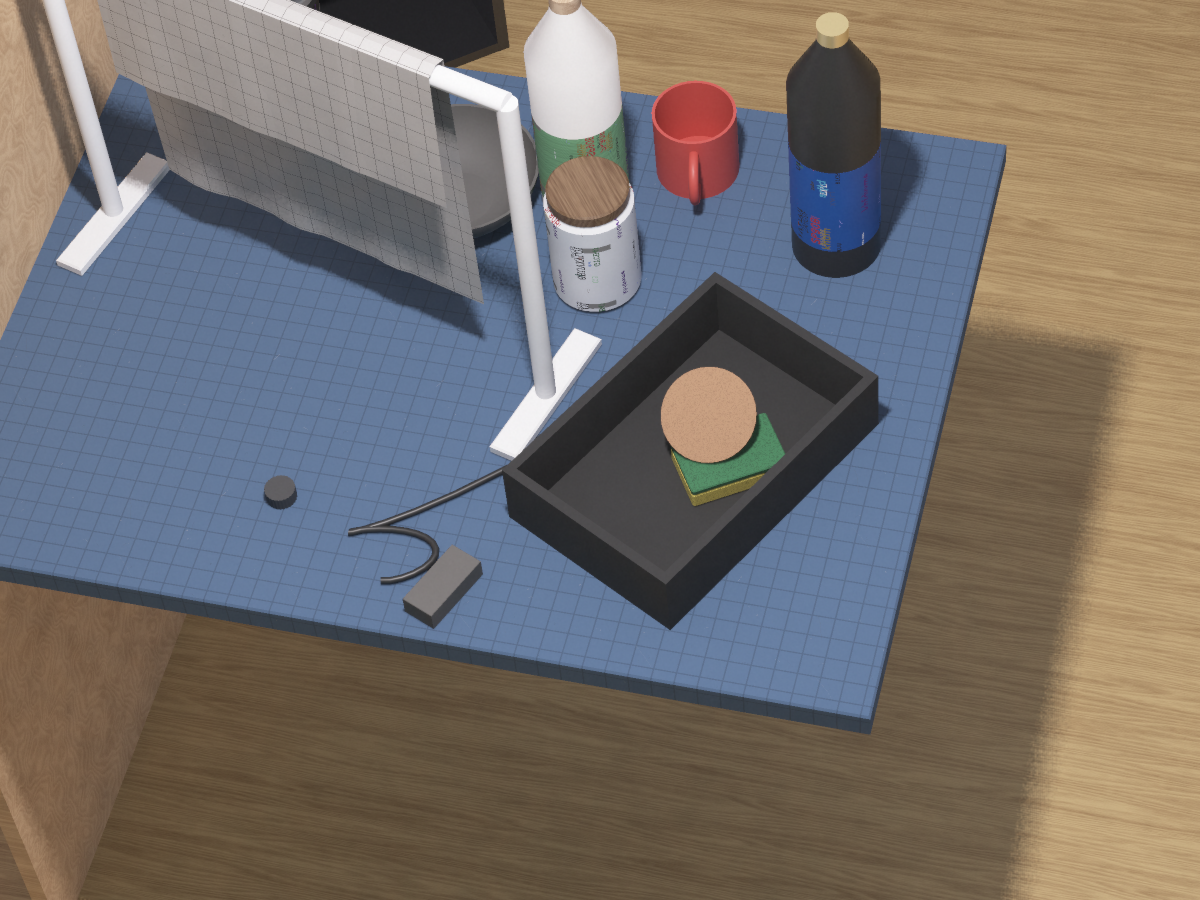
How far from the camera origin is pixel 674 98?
3.321 meters

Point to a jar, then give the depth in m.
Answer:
(592, 234), 3.153 m

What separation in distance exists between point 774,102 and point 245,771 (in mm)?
1189

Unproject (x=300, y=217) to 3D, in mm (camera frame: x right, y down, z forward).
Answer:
(-289, -224, 3212)

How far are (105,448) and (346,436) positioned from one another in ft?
0.763

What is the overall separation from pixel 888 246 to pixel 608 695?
82.4cm

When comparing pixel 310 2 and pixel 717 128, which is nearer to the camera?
pixel 717 128

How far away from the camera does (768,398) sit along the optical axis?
10.409ft

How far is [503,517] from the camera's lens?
3.116m

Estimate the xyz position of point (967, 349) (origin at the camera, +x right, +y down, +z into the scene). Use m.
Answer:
(0.457, -0.125, 4.146)

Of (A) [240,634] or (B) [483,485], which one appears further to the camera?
(A) [240,634]

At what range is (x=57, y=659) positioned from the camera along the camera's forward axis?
3.585 meters

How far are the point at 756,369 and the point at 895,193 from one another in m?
0.260

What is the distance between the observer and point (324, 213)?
3.188m

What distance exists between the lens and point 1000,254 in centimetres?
423.2

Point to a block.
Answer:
[442, 586]

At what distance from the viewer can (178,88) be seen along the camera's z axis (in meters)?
3.090

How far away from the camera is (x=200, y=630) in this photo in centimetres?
397.7

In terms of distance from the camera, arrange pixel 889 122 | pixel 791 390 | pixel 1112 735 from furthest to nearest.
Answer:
pixel 889 122, pixel 1112 735, pixel 791 390
